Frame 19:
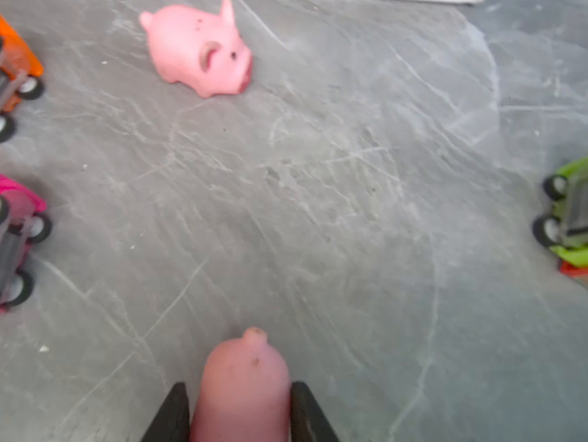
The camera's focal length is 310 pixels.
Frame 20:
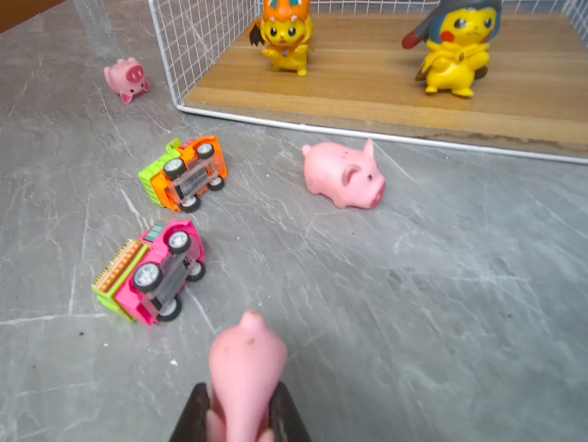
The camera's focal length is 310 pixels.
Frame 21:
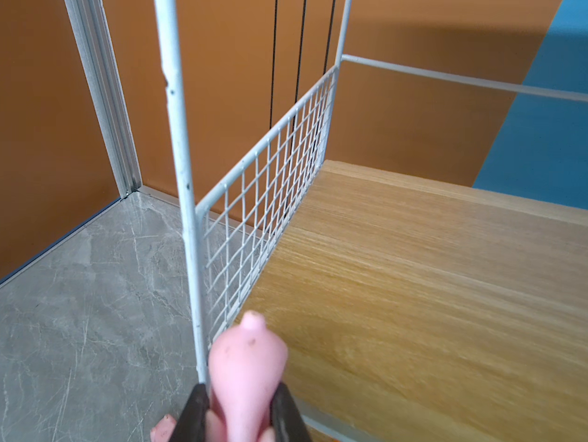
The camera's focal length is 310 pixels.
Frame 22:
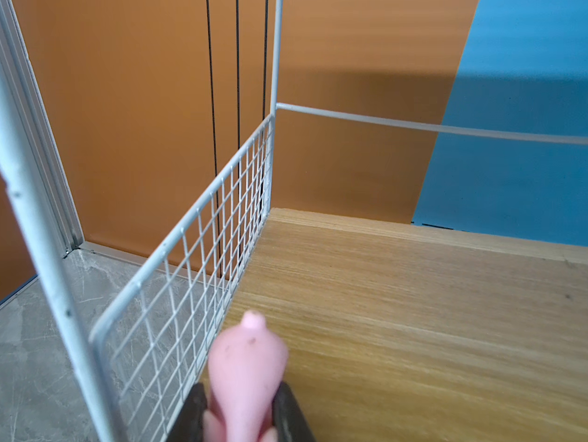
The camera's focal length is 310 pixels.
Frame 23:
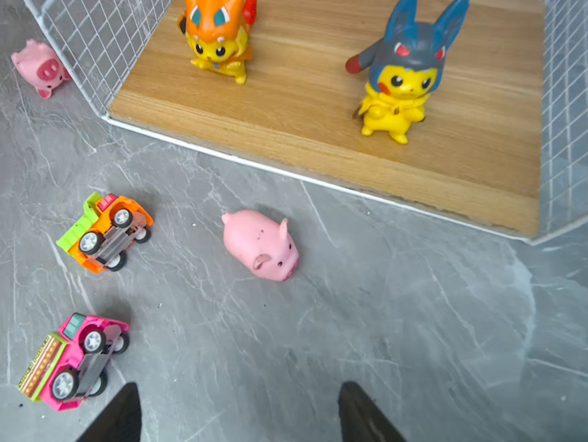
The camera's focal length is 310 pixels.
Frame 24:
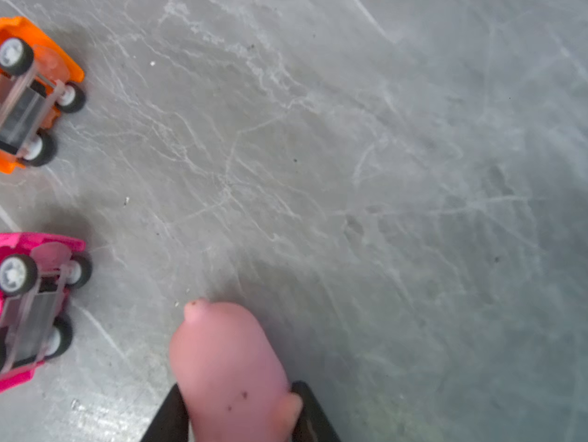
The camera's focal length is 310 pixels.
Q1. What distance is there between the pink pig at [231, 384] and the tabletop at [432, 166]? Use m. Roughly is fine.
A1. 0.09

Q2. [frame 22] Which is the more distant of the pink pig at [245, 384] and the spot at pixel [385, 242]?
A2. spot at pixel [385, 242]

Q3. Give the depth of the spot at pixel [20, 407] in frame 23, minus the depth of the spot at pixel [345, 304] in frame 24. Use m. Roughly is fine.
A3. 0.04

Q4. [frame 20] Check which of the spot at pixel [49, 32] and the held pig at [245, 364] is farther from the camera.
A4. spot at pixel [49, 32]

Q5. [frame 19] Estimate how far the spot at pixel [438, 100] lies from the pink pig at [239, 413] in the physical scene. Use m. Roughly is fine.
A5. 0.16

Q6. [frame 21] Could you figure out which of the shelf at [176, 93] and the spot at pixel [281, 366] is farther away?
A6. spot at pixel [281, 366]

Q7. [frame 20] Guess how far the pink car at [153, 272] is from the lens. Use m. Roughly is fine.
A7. 0.13

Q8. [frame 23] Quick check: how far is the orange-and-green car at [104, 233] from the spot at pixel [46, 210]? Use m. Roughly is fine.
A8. 0.07

